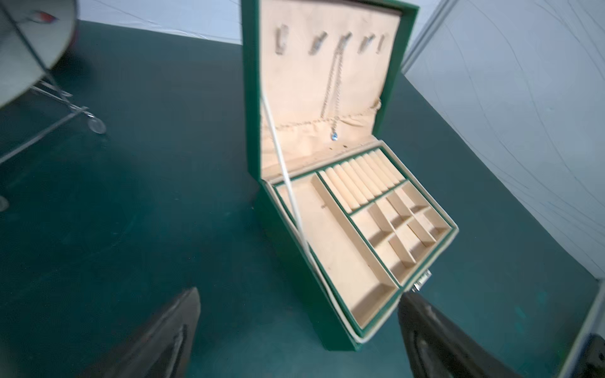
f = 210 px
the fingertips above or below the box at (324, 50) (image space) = below
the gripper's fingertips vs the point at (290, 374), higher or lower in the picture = higher
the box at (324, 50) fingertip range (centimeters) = 21
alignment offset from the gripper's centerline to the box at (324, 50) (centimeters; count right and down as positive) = [3, -10]
